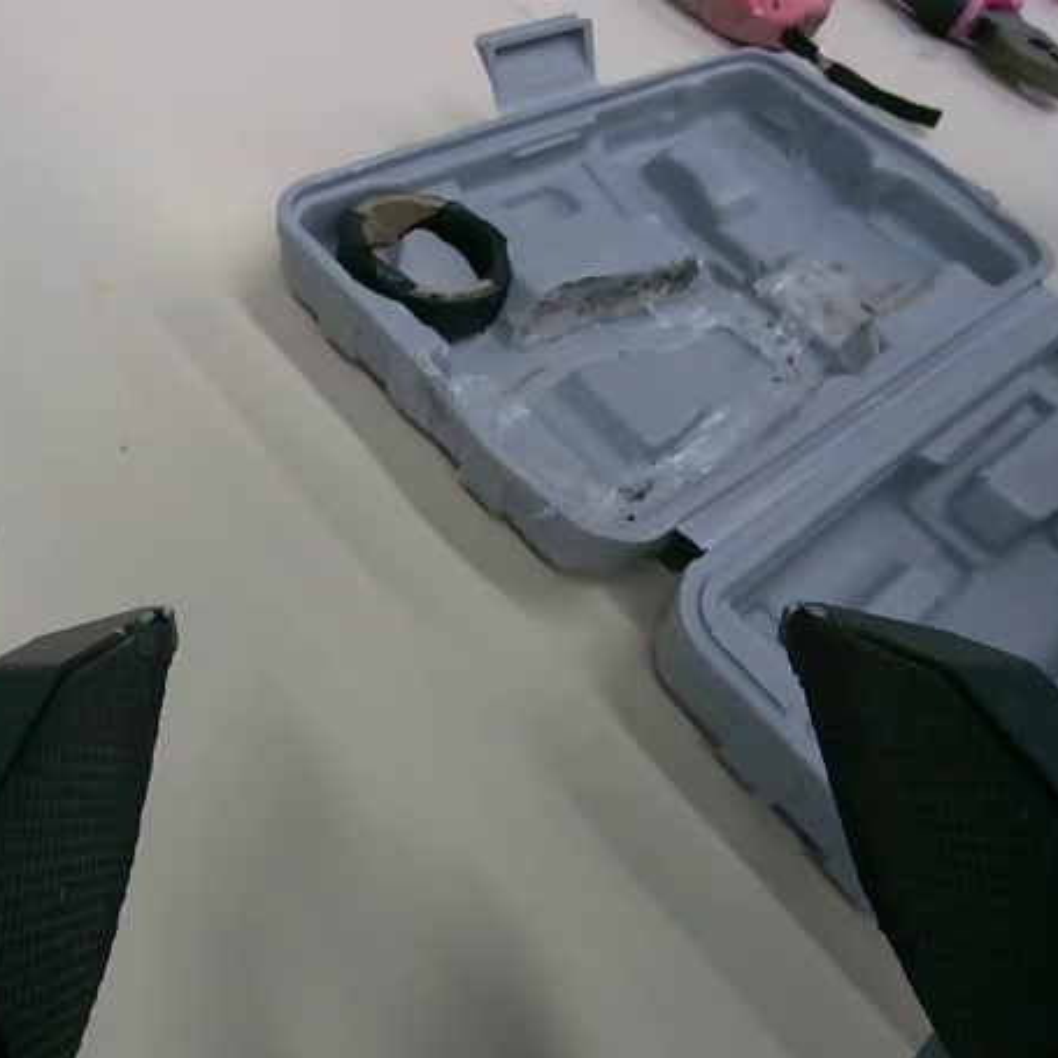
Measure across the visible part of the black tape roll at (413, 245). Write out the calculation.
True size ≈ 4.3 cm
Edges: (354, 206), (502, 303)
Size in the image = √((502 - 354)² + (303 - 206)²) = 177 px
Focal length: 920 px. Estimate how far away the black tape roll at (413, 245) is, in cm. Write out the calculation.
Depth = focal length × true size / size in the image = 920 × 4.3 / 177 = 22.4 cm
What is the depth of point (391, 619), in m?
0.18
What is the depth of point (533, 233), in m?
0.24
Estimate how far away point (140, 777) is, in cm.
9.2
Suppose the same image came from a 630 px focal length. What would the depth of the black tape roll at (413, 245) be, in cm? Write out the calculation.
Depth = focal length × true size / size in the image = 630 × 4.3 / 177 = 15.3 cm
